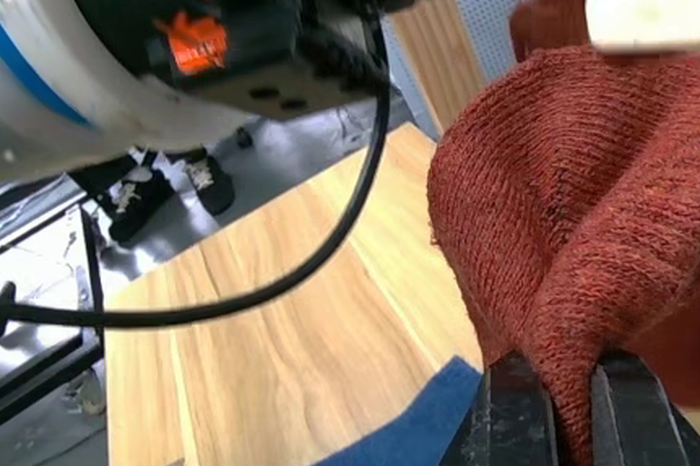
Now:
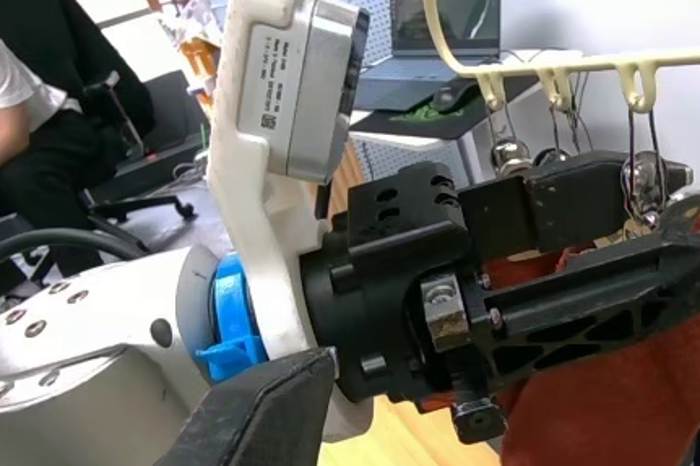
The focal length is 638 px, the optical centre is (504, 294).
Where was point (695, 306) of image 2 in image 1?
moved
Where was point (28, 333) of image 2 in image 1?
out of view
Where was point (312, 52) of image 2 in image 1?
out of view
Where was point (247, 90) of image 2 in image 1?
out of view
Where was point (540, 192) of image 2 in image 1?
out of view
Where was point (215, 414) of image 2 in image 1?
on the gripper
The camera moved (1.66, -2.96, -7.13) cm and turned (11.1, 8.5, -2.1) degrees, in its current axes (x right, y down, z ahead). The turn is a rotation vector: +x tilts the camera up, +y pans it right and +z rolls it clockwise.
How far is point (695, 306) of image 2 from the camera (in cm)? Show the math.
Match in image 1: it moved, so can't triangulate
Estimated depth ~ 15.5 cm
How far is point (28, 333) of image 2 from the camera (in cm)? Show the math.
Match in image 1: out of view, so can't triangulate
Estimated depth ~ 15.9 cm
